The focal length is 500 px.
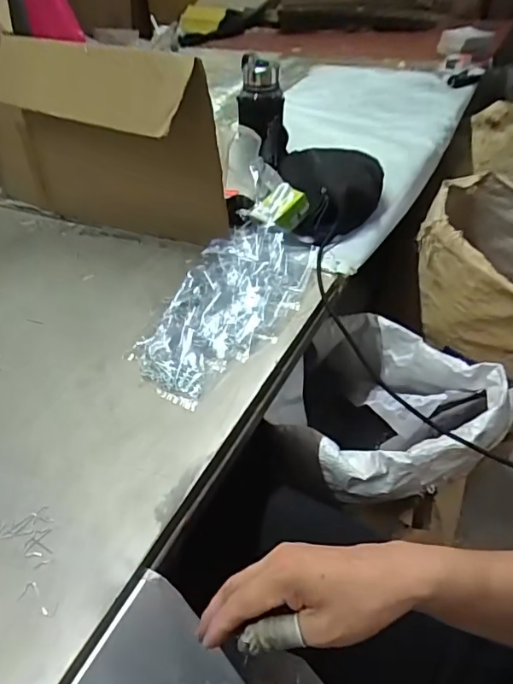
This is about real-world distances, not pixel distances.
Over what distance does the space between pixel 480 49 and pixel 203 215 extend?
163.2cm

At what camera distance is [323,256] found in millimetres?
734

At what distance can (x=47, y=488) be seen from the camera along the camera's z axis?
0.446 meters

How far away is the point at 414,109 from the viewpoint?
138.7 cm

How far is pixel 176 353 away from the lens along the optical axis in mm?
567

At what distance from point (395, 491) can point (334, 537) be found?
100 millimetres

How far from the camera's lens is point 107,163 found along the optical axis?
738 millimetres

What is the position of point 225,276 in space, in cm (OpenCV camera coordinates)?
(-4.2, -8.6, 67.3)

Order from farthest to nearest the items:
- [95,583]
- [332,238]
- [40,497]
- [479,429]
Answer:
[332,238] > [479,429] > [40,497] > [95,583]

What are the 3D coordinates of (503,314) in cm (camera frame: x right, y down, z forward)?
(39.4, -4.2, 84.1)

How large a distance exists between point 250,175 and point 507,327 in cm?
48.3

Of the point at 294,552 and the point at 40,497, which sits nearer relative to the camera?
the point at 294,552

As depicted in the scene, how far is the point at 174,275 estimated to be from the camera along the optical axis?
71.7 centimetres

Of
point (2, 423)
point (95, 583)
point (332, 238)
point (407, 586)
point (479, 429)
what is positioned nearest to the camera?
point (407, 586)

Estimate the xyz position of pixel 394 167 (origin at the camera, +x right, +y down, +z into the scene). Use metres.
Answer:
(0.241, -0.304, 0.924)

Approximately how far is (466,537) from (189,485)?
3.397ft

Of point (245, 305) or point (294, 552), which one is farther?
point (245, 305)

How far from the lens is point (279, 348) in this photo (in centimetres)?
59.2

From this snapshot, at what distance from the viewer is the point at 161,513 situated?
1.381ft

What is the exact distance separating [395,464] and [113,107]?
54.9 cm

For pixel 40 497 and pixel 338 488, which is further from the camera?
pixel 338 488

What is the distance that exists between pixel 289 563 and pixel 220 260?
1.500 ft

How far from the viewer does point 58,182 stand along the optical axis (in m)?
0.867
